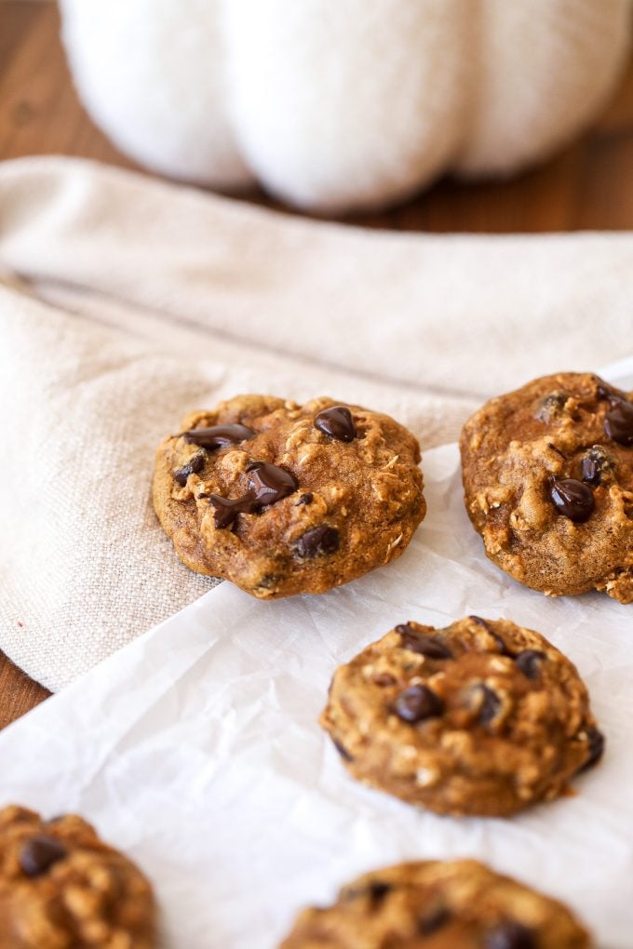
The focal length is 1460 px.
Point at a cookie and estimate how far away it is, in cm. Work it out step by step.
Pixel: (463, 718)
Endpoints: (326, 707), (601, 736)
Apparent size = sqrt((601 - 326)^2 + (736 - 707)^2) = 277 px
Physical size ≈ 6.4 cm
Depth = focal length * physical size / apparent size = 1460 * 6.4 / 277 = 33.7 cm
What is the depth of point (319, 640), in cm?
37.7
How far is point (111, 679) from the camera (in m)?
0.360
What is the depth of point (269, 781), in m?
0.345
